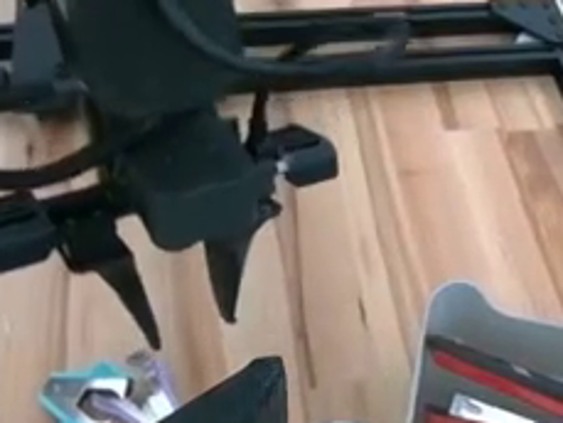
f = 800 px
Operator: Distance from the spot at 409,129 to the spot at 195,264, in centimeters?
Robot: 20.0 cm
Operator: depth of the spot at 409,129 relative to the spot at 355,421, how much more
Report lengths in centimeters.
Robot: 14.8 cm
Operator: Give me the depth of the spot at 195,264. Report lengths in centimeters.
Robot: 54.5 cm
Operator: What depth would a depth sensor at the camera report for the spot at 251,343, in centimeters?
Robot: 50.8 cm
